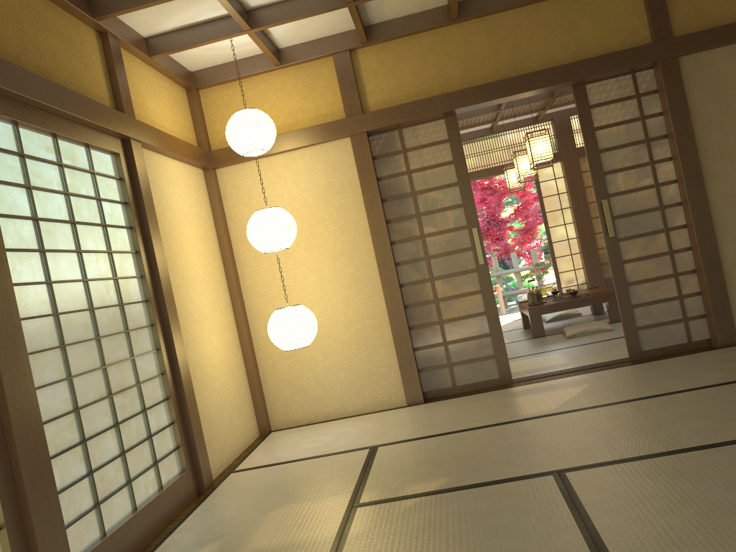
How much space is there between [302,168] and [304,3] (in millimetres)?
1335

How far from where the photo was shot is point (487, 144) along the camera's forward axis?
1029cm

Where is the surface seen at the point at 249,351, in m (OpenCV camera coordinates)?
(-0.97, 0.62, 5.22)

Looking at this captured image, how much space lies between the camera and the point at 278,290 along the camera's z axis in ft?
17.3

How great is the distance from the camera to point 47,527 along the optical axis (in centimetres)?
249

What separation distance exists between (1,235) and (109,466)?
1.22m

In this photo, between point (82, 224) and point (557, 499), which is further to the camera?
point (82, 224)

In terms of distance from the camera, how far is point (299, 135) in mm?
5148

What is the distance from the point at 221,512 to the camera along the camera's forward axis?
3.46 m

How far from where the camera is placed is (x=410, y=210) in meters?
5.26

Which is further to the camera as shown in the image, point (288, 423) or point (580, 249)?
point (580, 249)

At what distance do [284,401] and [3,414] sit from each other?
9.86ft

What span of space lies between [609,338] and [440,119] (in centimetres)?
276

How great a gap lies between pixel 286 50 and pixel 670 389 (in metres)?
3.77

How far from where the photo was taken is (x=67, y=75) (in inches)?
135

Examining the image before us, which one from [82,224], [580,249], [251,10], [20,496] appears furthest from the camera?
[580,249]

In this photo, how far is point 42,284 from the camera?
9.47 ft

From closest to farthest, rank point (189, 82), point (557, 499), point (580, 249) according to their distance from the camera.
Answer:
point (557, 499)
point (189, 82)
point (580, 249)

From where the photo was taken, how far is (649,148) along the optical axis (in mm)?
5016

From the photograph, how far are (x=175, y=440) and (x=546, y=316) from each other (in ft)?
18.9

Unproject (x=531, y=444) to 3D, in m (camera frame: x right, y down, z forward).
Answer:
(0.90, 0.92, 3.49)

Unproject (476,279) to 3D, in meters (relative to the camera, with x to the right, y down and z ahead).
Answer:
(0.88, 0.03, 5.21)

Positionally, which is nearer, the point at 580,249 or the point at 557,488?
the point at 557,488
